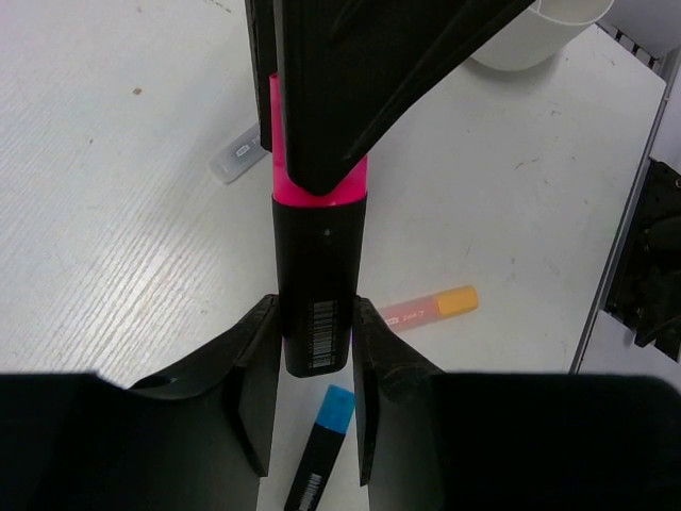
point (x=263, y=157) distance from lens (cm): 36.1
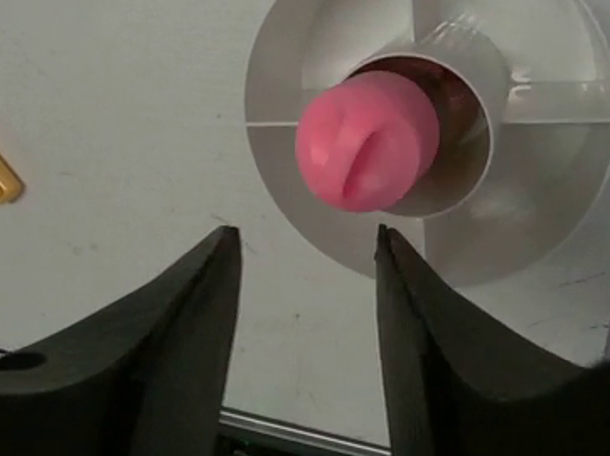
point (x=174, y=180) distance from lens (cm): 41.6
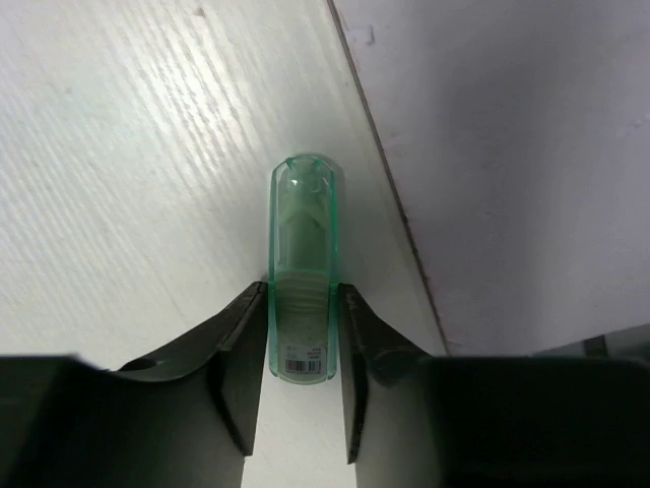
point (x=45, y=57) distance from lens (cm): 12.3
